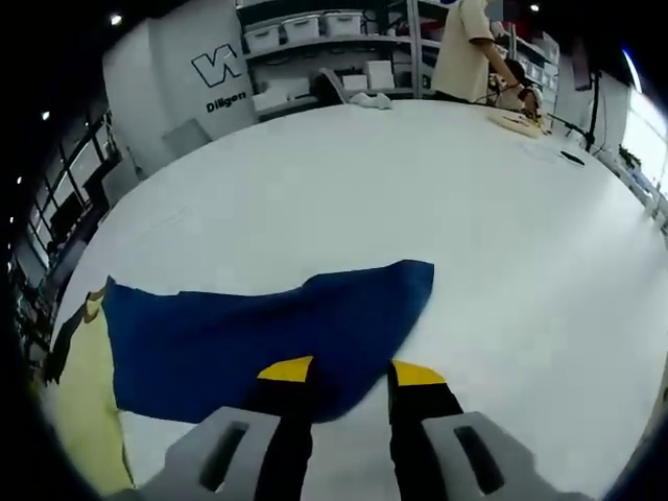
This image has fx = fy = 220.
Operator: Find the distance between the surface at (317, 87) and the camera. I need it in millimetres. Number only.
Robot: 1474
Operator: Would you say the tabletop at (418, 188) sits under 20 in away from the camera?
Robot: yes
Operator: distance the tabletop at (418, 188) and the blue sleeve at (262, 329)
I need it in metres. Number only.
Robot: 0.21
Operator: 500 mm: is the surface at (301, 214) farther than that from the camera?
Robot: no
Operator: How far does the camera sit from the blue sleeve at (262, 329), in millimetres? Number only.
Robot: 133
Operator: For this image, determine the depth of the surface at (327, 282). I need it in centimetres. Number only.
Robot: 14
